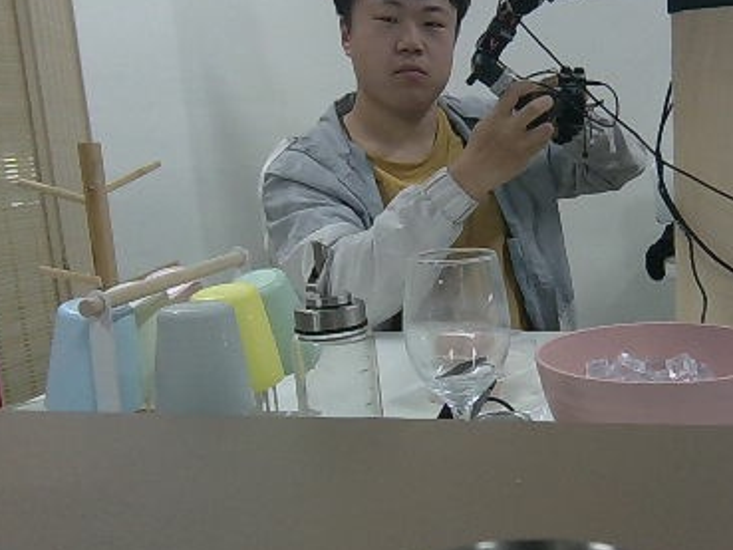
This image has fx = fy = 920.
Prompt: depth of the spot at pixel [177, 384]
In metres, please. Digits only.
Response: 0.688

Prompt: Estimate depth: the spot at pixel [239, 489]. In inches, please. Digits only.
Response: 19.1

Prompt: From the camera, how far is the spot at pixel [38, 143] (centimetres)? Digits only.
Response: 189.0

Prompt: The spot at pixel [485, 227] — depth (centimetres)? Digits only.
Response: 134.9

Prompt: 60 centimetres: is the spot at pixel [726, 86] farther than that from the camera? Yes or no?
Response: Yes.

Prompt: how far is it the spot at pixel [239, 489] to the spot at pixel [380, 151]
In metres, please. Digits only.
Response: 0.957

